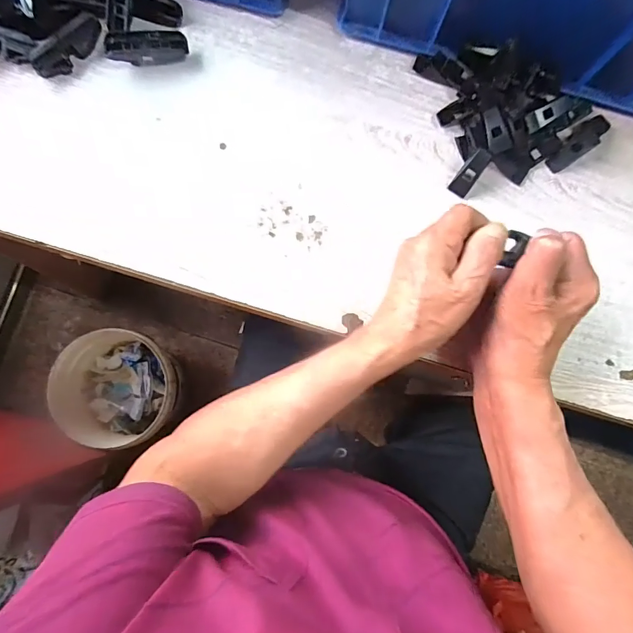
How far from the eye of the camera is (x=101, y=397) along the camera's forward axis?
986 millimetres

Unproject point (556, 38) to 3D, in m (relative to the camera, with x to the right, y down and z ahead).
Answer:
(0.203, -0.233, 0.377)

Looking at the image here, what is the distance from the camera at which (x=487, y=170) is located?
15.78 inches

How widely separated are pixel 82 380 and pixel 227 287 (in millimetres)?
777

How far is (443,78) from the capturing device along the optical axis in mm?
406

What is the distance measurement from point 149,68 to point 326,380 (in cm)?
33.9

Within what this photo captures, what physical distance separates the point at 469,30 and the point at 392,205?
6.31 inches

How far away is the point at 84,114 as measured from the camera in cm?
37.9

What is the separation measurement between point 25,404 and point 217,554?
1.074 meters

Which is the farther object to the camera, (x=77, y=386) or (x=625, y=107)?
(x=77, y=386)

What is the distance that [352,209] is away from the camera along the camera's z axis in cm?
38.3

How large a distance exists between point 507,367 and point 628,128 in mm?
296

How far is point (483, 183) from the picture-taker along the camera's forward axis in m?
0.398

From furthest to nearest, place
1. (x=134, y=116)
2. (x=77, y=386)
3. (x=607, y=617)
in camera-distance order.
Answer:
1. (x=77, y=386)
2. (x=134, y=116)
3. (x=607, y=617)

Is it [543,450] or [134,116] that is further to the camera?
[134,116]

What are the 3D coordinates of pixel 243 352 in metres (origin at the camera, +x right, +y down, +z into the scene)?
(-0.117, 0.061, 0.607)

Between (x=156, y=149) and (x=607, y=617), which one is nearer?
(x=607, y=617)

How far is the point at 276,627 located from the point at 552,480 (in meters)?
0.213

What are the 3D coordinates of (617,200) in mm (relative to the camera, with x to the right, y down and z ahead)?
(285, -106, 408)

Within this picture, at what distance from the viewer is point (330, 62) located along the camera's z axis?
0.402m

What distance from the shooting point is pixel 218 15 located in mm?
407

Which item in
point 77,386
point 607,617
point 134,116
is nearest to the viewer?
point 607,617

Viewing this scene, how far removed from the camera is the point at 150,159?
38.2cm
